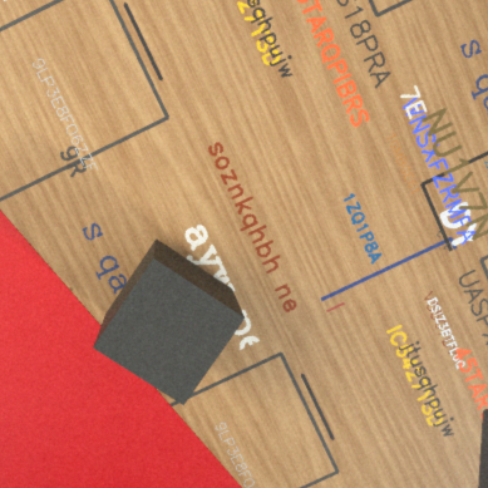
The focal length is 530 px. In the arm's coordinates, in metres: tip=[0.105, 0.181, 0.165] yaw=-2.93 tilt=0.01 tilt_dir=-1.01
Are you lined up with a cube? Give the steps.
Cube: at (169, 323)
Going straight down, the gripper lands at: (170, 292)
Offset right in the picture ≈ 0.000 m
Offset up in the picture ≈ -0.011 m
Picture right, in the arm's axes = (cos(yaw), sin(yaw)) = (cos(-2.93), sin(-2.93)) = (-0.978, -0.210)
Picture up, in the arm's axes = (-sin(yaw), cos(yaw)) = (0.210, -0.978)
Move = offset right × picture right + offset up × picture up = 0.000 × (-0.978, -0.210) + (-0.011) × (0.210, -0.978) = (-0.002, 0.011) m
Goal = tip + move = (0.105, 0.181) + (-0.002, 0.011) = (0.103, 0.192) m
Length of the move = √((-0.002)² + 0.011²) = 0.011 m
Lined up (within 0.02 m)? 0.011 < 0.02, so yes
